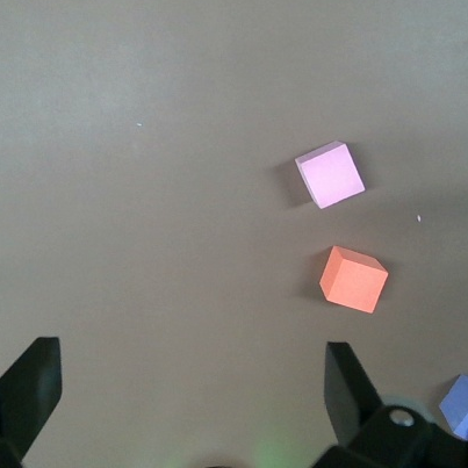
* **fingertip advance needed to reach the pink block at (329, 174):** 39.0 cm.
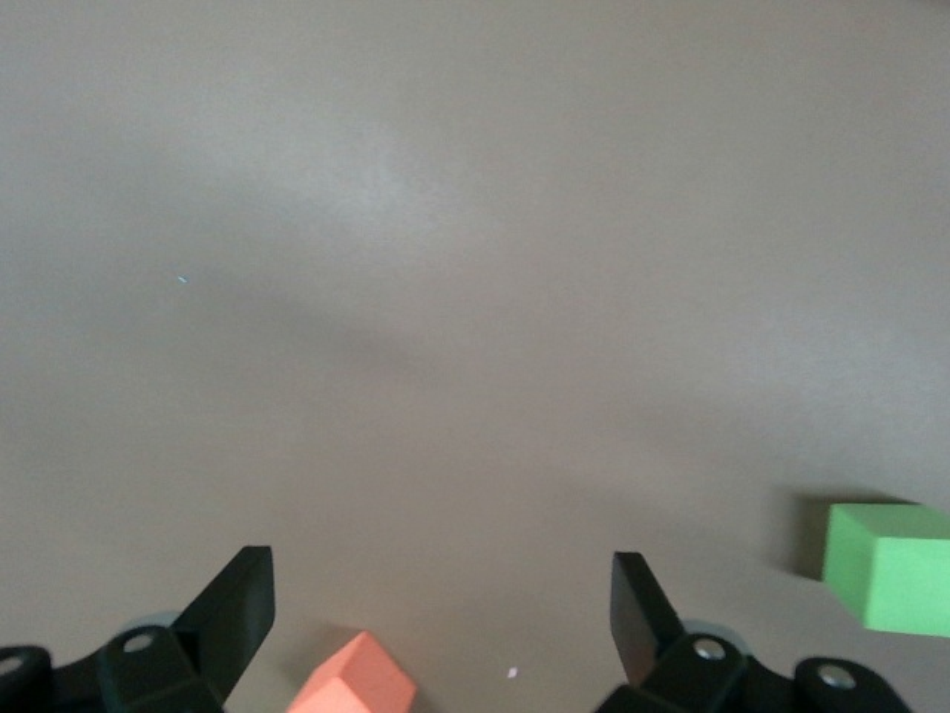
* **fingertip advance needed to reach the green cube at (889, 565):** 16.9 cm.
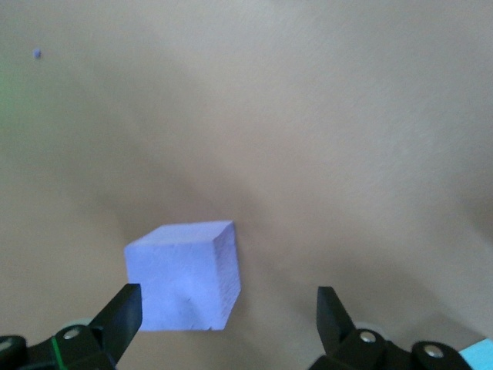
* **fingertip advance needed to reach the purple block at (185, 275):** 2.4 cm.
